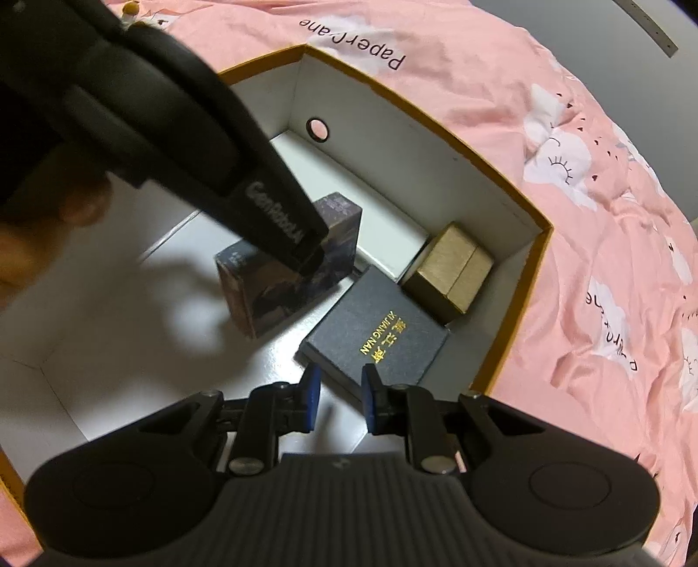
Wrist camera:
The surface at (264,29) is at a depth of 32.7 cm.
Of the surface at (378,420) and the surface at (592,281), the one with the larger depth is the surface at (592,281).
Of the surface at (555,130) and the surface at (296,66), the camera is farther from the surface at (555,130).
